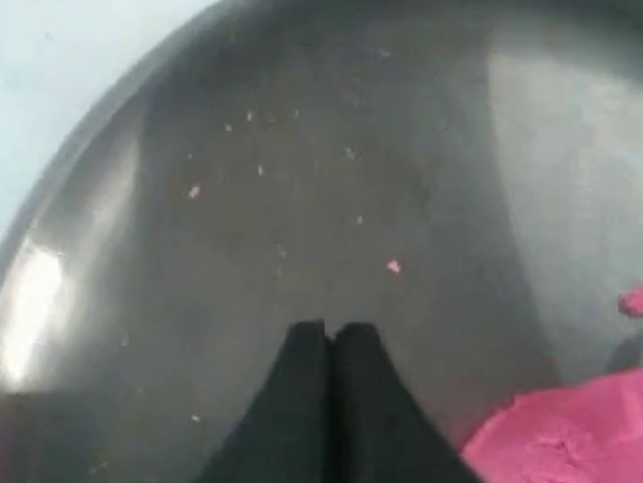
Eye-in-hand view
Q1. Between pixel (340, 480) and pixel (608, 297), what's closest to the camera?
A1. pixel (340, 480)

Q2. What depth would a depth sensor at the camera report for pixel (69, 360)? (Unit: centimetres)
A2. 15.9

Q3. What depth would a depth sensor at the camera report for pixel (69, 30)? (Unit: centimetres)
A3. 18.6

